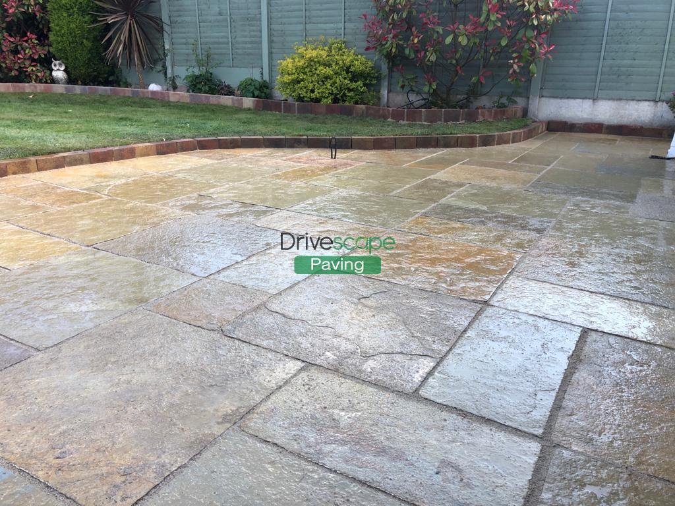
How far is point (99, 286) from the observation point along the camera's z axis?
2.41 metres

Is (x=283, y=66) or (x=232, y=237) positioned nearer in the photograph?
(x=232, y=237)

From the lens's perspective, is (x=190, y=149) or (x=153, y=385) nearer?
(x=153, y=385)

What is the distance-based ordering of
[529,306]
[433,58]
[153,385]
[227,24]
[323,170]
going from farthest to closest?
[227,24] → [433,58] → [323,170] → [529,306] → [153,385]

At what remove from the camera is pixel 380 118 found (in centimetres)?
773

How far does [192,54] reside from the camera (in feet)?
31.9

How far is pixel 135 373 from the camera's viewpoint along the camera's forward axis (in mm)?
1760

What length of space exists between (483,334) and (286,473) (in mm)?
987

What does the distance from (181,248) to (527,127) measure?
18.0 feet

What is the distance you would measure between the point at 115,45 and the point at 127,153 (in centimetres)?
564

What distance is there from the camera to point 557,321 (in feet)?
7.02

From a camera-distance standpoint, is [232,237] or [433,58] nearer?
[232,237]

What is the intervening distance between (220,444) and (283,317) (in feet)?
2.49

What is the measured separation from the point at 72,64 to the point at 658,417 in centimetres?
1077

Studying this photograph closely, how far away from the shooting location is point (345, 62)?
7816mm

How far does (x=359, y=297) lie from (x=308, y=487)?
111cm

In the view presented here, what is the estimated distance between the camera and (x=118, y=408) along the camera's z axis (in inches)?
62.6

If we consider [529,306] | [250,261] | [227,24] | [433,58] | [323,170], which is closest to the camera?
[529,306]

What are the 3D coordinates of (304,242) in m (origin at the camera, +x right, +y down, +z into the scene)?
(-0.18, -0.06, 3.01)

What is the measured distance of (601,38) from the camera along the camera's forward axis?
277 inches

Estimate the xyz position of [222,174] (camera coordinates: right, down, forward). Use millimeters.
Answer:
(-979, -670, 4688)

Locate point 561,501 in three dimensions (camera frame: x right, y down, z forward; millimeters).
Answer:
(523, 580, 1288)

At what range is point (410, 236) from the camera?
10.4 ft
